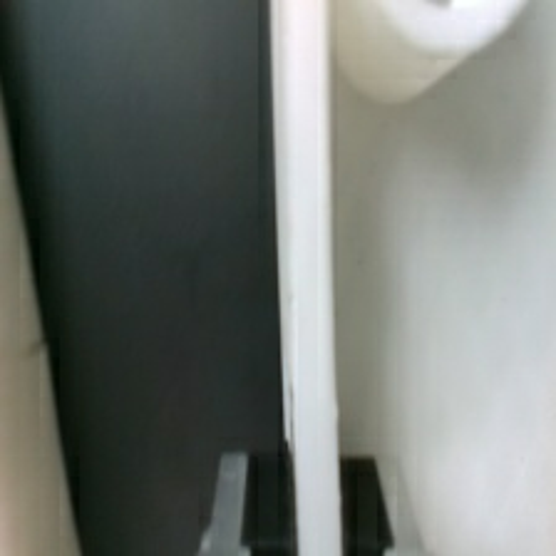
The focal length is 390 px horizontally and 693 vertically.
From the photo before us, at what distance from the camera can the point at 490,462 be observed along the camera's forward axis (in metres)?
0.115

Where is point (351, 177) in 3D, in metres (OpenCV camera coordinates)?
(0.020, -0.016, 0.115)

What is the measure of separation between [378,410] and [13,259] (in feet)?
0.374

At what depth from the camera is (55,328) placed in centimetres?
12.8

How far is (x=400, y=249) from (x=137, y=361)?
8.4cm

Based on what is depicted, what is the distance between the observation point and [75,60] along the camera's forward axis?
122 mm

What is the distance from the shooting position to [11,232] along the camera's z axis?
121mm

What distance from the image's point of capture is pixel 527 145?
4.33 inches

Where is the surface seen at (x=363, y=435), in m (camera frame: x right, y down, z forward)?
(0.025, 0.027, 0.118)

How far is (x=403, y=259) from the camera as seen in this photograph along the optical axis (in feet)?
0.376

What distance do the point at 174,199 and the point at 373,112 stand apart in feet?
0.202

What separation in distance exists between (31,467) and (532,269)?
0.488ft

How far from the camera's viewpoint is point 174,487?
126mm

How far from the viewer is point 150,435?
0.414ft

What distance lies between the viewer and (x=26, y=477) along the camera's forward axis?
113 mm

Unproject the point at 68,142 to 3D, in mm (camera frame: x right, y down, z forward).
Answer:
(-67, -23, 124)

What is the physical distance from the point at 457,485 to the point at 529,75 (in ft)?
0.225
